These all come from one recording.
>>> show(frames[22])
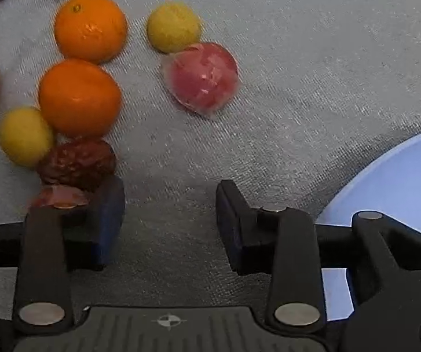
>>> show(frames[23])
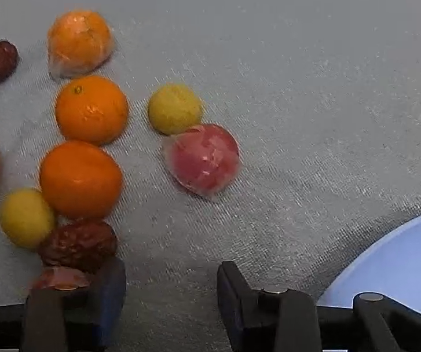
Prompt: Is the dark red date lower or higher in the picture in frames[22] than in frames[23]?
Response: higher

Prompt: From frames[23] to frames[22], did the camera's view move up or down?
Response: down

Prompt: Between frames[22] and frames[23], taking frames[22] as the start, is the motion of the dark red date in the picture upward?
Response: no

